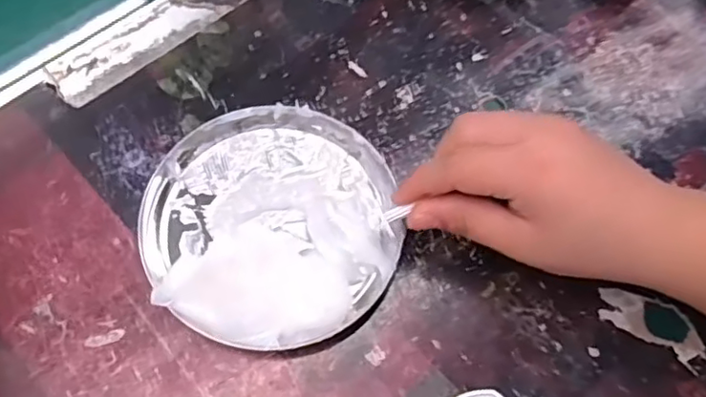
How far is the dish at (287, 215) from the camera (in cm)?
30.5
